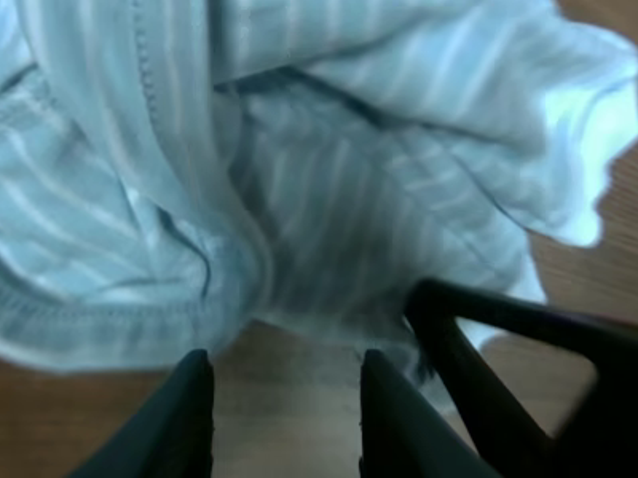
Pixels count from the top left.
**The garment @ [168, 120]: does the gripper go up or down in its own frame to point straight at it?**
Up.

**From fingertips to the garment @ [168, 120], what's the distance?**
5.6 cm.

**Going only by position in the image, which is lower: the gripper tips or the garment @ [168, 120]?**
The gripper tips.

